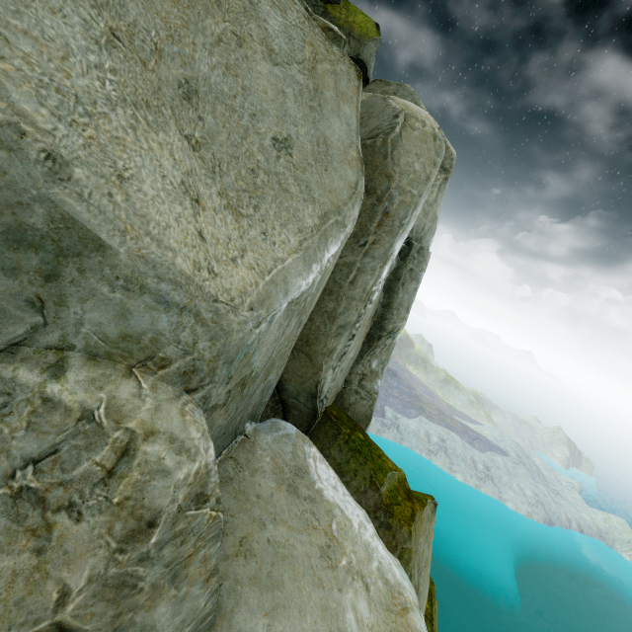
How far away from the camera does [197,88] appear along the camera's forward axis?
7.19ft

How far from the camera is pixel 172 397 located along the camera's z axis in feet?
5.59

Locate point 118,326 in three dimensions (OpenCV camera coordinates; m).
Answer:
(-0.99, 0.05, 1.57)

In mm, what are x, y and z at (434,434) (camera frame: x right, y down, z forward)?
(18240, 18393, 48844)

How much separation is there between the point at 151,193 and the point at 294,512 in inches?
111

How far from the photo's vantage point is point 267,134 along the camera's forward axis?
2.74 meters

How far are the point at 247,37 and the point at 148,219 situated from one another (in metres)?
2.06

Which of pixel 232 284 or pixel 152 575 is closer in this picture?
pixel 152 575

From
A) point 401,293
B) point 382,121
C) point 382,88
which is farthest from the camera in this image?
point 382,88

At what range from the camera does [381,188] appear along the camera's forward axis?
5242 millimetres

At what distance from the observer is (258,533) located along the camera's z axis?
2.50m

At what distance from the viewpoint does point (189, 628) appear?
1610 millimetres

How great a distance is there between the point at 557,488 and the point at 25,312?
246ft

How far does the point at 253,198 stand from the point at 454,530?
45.6 meters

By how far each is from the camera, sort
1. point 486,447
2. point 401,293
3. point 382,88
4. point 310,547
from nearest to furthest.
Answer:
point 310,547, point 401,293, point 382,88, point 486,447

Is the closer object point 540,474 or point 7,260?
point 7,260

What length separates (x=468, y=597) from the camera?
3303cm

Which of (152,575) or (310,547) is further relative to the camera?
(310,547)

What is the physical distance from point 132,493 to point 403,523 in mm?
6218

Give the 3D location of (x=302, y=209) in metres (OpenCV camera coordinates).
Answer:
(-0.13, -1.00, 2.97)

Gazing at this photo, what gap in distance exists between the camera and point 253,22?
2.62 meters

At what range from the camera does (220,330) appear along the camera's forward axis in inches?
72.6

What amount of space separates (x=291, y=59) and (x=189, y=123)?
1.59m
